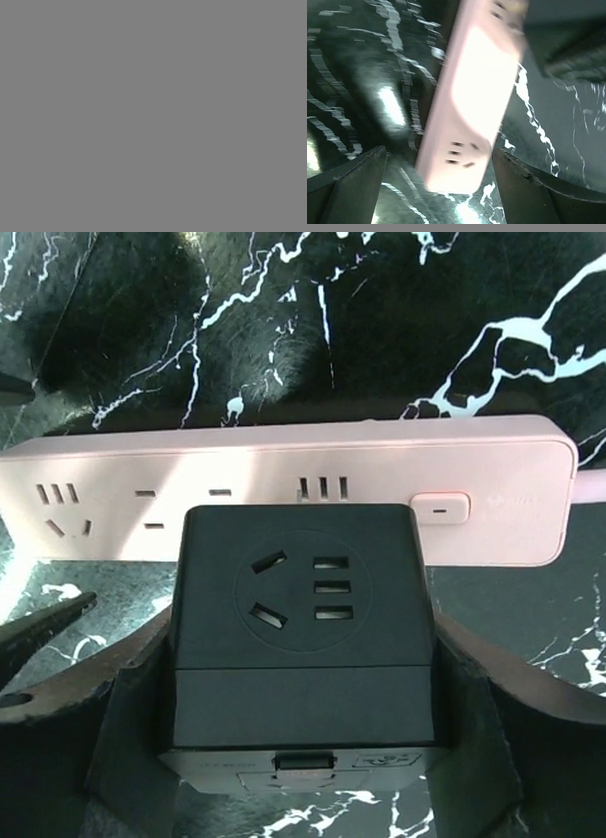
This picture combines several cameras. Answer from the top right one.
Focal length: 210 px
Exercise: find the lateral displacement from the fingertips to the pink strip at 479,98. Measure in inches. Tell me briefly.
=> Just about 1.0 in right.
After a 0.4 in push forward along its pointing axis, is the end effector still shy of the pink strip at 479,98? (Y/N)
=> Y
